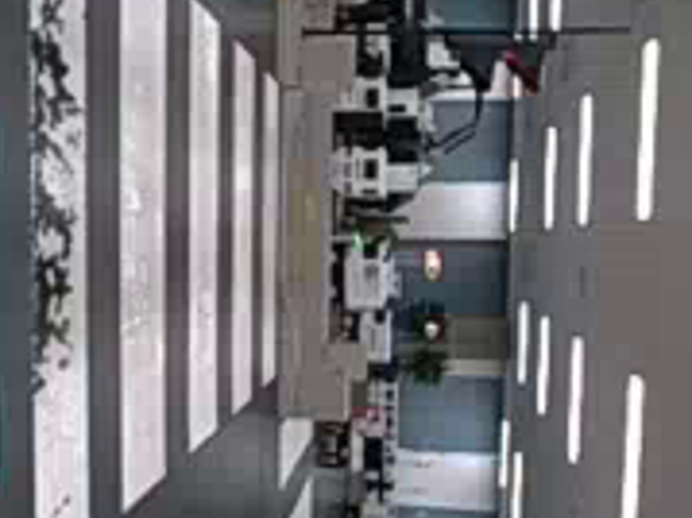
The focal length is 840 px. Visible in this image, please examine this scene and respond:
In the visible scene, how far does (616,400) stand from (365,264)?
10.633 feet

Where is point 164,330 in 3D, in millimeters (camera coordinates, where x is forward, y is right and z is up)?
(3687, -819, -320)

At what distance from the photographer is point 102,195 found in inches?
116.03

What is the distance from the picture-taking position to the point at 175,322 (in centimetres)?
382.1

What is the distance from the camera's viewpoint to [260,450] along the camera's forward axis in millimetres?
5931

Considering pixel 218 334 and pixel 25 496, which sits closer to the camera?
pixel 25 496

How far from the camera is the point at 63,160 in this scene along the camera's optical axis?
2601 mm

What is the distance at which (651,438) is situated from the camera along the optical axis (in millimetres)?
6008

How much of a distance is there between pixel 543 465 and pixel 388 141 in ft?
14.150

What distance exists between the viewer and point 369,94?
9224 mm

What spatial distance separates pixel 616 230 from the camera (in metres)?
7.349

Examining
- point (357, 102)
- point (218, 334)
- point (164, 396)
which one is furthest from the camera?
point (357, 102)

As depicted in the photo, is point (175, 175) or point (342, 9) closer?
point (175, 175)

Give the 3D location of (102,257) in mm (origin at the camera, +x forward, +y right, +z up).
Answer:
(2950, -880, 8)

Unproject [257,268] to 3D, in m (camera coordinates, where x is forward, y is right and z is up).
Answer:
(5.722, -0.620, -0.068)

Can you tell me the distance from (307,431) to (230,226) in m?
3.972

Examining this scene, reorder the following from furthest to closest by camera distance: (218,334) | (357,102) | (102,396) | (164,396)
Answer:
(357,102) > (218,334) > (164,396) > (102,396)

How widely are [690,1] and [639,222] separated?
1.680 m

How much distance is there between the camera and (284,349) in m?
6.773

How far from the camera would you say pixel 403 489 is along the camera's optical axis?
13.807 metres

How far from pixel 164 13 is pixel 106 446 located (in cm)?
185.9

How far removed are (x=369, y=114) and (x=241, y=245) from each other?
170.48 inches

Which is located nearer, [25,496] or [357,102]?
[25,496]
